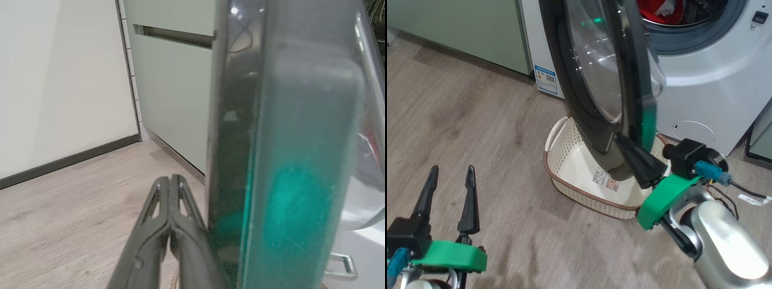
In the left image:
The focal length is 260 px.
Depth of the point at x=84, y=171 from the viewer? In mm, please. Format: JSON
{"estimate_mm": 1053}
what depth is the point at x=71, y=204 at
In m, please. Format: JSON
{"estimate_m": 0.879}
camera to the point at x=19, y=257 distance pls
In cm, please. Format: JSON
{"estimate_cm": 68.9}
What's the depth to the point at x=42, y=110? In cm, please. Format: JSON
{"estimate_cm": 94.2}
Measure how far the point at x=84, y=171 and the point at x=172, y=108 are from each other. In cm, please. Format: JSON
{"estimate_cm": 48.6}
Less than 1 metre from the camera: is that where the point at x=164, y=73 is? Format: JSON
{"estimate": true}
